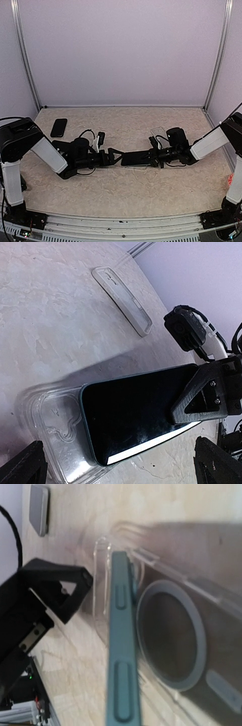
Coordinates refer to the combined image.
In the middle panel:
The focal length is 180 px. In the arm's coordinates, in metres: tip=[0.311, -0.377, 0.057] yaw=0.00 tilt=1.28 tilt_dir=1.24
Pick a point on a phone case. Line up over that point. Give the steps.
Phone case: at (54, 436)
Going straight down, the gripper lands at: (73, 458)
Gap right in the image ~ -0.019 m
Gap up in the image ~ 0.013 m
Image right, in the arm's axes = (cos(yaw), sin(yaw)) = (cos(0.00), sin(0.00)) = (1.000, 0.000)
Image up, in the arm's axes = (-sin(yaw), cos(yaw)) = (0.000, 1.000)
Move = gap right * image right + gap up * image up = -0.019 * (1.000, 0.000) + 0.013 * (0.000, 1.000) = (-0.019, 0.013) m
Goal = tip + move = (0.311, -0.377) + (-0.019, 0.013) = (0.292, -0.364) m
Length of the move = sqrt((-0.019)**2 + 0.013**2) = 0.023 m
Lined up already (within 0.02 m)? 0.023 >= 0.02, so no
